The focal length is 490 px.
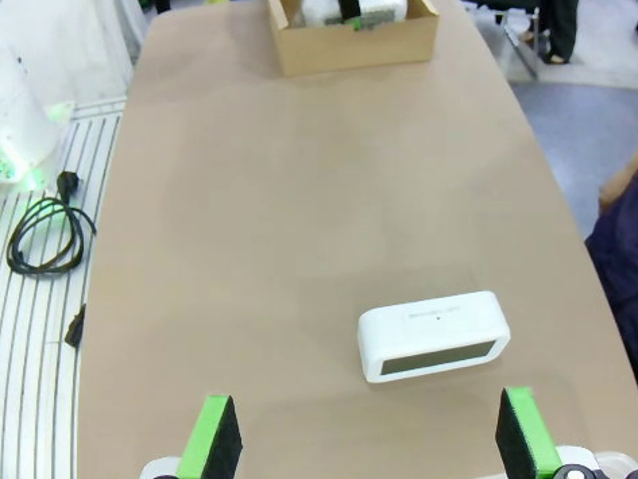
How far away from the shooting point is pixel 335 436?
433 mm

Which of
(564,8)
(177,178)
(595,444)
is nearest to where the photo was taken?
(595,444)

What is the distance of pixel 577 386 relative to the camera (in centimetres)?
44.8

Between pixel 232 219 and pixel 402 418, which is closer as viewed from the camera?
pixel 402 418

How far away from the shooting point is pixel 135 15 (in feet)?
6.669

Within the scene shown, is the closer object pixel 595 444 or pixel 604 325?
pixel 595 444

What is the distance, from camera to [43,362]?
0.615m

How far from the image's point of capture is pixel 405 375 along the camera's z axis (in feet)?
1.486

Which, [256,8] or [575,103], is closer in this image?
[256,8]

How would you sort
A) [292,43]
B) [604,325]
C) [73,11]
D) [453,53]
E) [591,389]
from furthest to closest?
[73,11] → [453,53] → [292,43] → [604,325] → [591,389]

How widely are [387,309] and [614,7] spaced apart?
3.451 metres

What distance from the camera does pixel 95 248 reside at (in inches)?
22.04

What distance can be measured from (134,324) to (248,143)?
0.282 metres

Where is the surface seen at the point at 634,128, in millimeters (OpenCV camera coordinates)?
(1500, -556, 1979)

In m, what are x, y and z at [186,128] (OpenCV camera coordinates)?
(-0.188, -0.157, 0.668)

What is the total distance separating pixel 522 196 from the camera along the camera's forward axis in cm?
59.0

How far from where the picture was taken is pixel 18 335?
638 mm

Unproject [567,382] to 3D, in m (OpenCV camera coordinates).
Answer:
(0.258, 0.148, 0.451)

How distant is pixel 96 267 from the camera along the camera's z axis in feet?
1.789

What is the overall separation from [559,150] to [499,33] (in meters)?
0.900

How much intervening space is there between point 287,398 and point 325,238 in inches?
7.48

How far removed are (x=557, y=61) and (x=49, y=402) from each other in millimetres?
2566

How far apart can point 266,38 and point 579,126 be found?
5.672 ft
